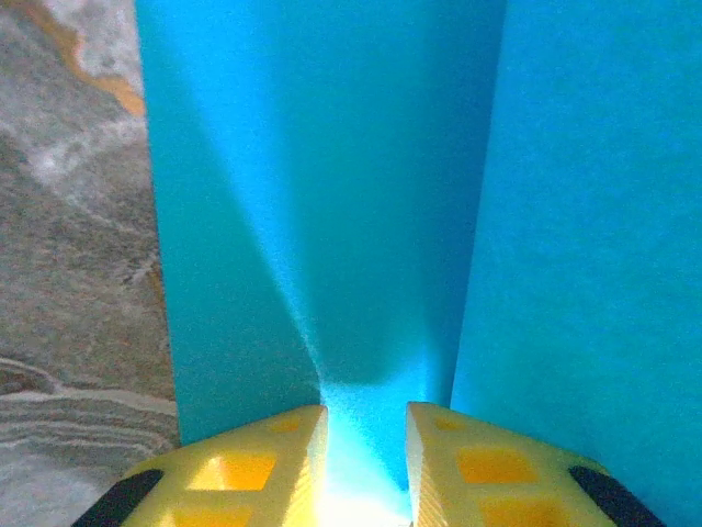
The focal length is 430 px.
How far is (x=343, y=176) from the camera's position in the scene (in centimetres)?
6.7

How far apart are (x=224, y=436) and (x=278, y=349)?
0.017m

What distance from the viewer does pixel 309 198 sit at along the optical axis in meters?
0.066

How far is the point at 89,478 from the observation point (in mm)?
64

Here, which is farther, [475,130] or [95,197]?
[475,130]

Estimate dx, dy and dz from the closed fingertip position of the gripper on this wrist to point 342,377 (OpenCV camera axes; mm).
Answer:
(-4, -13, -9)

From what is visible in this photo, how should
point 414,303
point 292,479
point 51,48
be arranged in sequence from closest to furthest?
point 51,48 < point 292,479 < point 414,303

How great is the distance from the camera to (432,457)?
6.6cm

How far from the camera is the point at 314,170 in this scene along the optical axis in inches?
2.52

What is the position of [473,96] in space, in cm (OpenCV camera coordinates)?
(1.9, -2.7, 6.8)

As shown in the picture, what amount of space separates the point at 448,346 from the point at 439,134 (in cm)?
4.3

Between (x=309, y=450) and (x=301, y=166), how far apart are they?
0.046 meters

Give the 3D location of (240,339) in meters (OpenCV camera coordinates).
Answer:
(-0.019, 0.012, 0.071)

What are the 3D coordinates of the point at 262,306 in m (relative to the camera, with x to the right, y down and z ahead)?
(-0.015, 0.007, 0.071)

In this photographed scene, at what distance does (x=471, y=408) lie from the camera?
86mm

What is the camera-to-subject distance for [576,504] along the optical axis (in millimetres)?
54

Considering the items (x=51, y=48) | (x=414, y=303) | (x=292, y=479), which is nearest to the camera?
(x=51, y=48)

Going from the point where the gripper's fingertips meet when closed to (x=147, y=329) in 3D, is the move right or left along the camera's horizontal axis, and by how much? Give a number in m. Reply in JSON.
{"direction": "left", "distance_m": 0.030}

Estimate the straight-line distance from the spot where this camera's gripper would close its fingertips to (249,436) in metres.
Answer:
0.028

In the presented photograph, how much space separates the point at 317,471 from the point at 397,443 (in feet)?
0.079

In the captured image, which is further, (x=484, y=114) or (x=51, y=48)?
(x=484, y=114)

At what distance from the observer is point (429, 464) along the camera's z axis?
0.065 metres

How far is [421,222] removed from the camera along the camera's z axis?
0.076 metres

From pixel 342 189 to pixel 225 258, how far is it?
2.1 cm

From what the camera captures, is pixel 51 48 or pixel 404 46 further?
pixel 404 46
